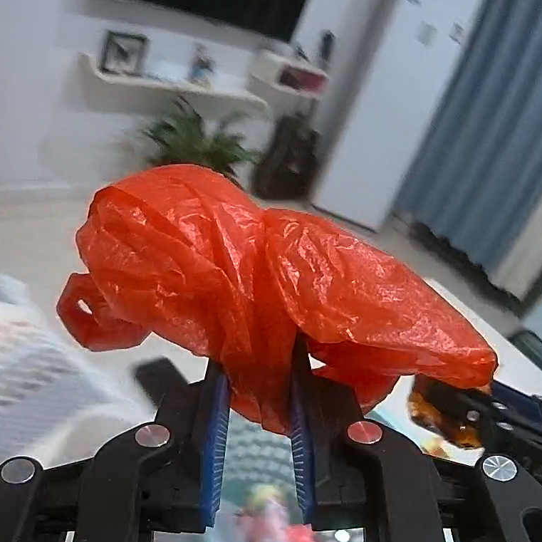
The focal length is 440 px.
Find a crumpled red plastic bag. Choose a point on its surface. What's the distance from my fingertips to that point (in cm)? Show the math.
Where the fingertips would meet: pixel (260, 357), depth ≈ 13.1 cm
Crumpled red plastic bag: pixel (261, 283), depth ≈ 10.7 cm
Forward = object depth - fingertip depth = 10.7 - 13.1 = -2.4 cm
Right of the fingertips ≈ 0.0 cm
Down from the fingertips ≈ -2.5 cm
Straight-line distance = sqrt(forward^2 + right^2 + down^2) = sqrt((-2.4)^2 + 0.0^2 + (-2.5)^2) = 3.5 cm
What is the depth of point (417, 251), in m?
2.71
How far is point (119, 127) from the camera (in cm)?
184.3
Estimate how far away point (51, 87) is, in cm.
152.9
